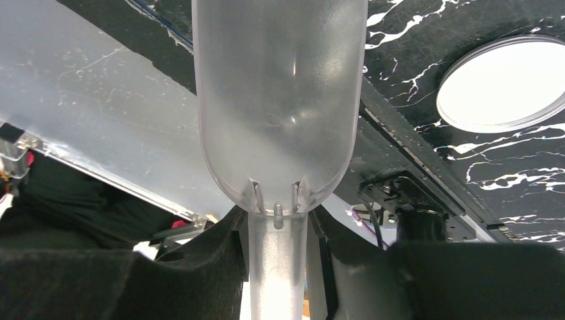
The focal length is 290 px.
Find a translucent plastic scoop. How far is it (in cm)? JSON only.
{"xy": [279, 47], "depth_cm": 8.8}
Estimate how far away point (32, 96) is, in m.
0.393
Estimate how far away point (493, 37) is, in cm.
18.6
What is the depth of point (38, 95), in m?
0.387
